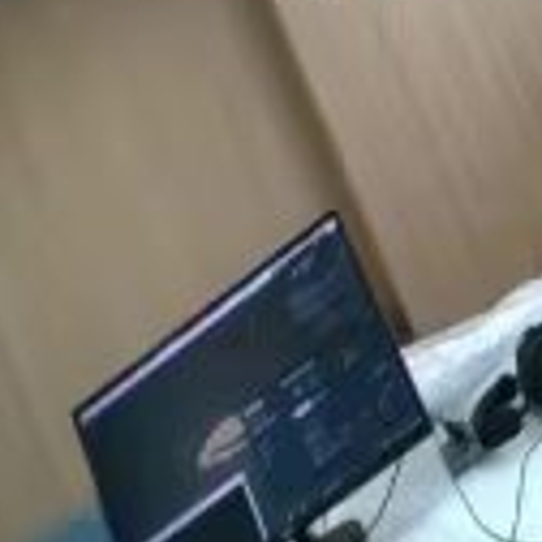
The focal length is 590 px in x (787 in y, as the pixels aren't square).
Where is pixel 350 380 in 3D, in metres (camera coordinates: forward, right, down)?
(1.000, 0.133, 0.137)

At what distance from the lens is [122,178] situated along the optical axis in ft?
8.943

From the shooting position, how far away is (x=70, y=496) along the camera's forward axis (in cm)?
269.7

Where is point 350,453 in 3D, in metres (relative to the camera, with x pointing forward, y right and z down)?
(0.991, 0.131, 0.226)

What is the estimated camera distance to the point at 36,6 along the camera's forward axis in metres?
2.720

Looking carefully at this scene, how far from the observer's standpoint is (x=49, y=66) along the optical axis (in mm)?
2722

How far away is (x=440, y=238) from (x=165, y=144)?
130.7 centimetres

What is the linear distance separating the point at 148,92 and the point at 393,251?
1261 mm

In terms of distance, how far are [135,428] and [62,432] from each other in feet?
6.018

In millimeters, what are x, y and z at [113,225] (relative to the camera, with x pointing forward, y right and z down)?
(2724, -722, -159)

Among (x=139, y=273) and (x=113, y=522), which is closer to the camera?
(x=113, y=522)

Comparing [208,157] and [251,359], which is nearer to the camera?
[251,359]

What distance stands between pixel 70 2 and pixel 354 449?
2.359 metres

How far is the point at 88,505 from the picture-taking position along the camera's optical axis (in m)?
2.706

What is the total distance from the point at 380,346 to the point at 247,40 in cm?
199.6

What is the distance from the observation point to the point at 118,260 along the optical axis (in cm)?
272.3

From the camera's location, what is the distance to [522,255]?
8.793 ft

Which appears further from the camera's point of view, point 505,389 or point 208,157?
point 208,157

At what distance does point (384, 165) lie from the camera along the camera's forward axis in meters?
2.657

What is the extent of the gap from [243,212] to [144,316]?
575mm

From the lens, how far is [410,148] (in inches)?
104.89
